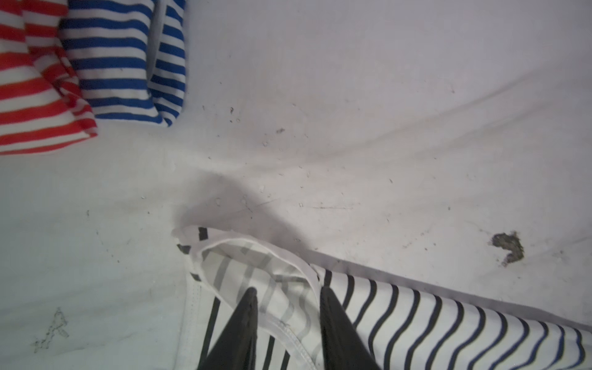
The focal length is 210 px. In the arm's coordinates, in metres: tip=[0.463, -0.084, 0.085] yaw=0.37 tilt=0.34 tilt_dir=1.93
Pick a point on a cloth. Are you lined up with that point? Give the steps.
Cloth: pixel (422, 330)
Going straight down, the gripper lands at: (289, 243)
Offset right in the picture ≈ 0.106 m
Offset up in the picture ≈ -0.069 m
Picture right, in the arm's axes = (cos(yaw), sin(yaw)) = (cos(0.37), sin(0.37)) = (0.932, 0.362)
Picture up, in the arm's axes = (-sin(yaw), cos(yaw)) = (-0.362, 0.932)
Move = offset right · picture right + offset up · picture up = 0.106 · (0.932, 0.362) + (-0.069) · (-0.362, 0.932) = (0.124, -0.026) m
Target = tip + move = (0.463, -0.084) + (0.124, -0.026) = (0.587, -0.110) m
Length of the move = √(0.124² + (-0.026)²) = 0.127 m
Lined up (within 0.02 m)? 0.127 ≥ 0.02, so no
